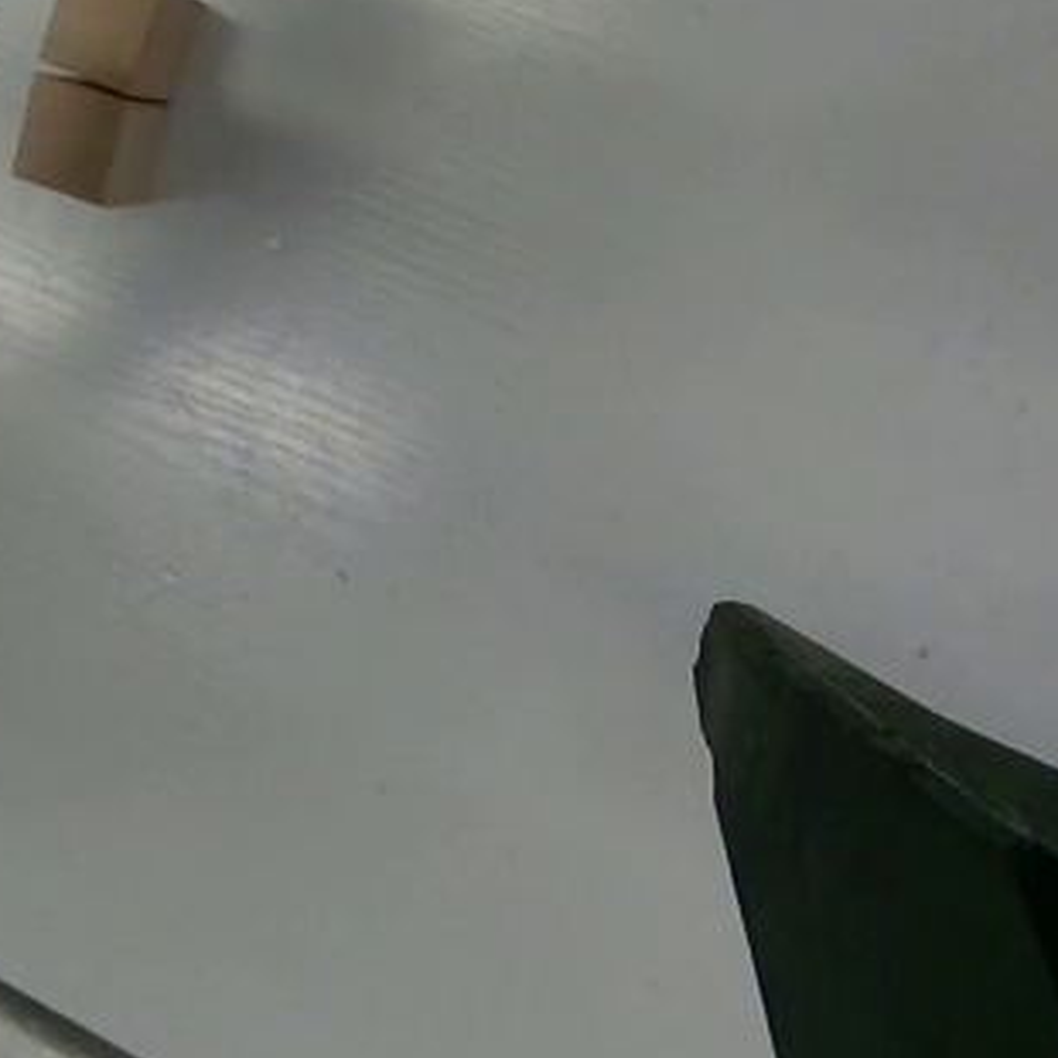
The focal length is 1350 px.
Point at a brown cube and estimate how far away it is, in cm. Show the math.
Location: (121, 32)
Edge pixels: (54, 6), (185, 57)
Apparent size = √((185 − 54)² + (57 − 6)²) = 141 px
Actual size ≈ 3.8 cm
Distance from the camera = focal length × actual size / apparent size = 1350 × 3.8 / 141 = 36.4 cm
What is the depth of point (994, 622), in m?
0.355
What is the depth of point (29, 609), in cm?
44.0
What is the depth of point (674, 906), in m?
0.397
